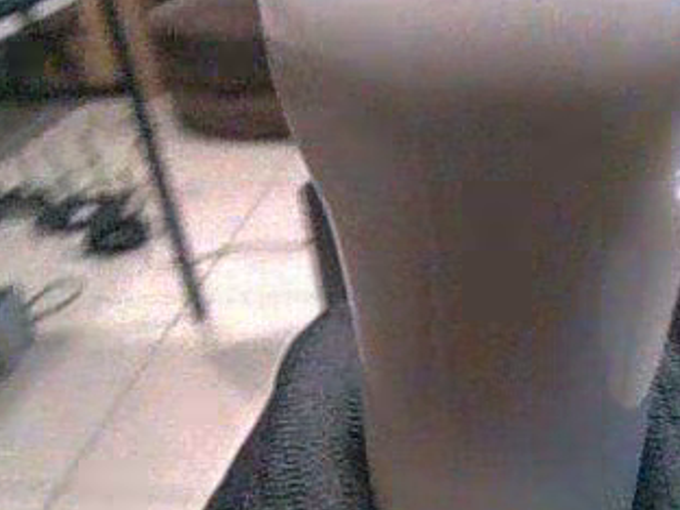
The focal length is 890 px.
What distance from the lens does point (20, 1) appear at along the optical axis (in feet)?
3.44

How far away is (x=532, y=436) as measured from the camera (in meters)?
0.06

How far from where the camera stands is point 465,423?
0.06 metres

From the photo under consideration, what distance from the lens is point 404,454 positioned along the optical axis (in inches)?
2.34

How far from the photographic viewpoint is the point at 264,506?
0.06 metres

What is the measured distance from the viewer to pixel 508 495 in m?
0.06

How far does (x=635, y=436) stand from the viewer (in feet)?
0.19

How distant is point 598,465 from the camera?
57 millimetres

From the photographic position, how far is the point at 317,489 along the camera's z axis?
0.06 meters
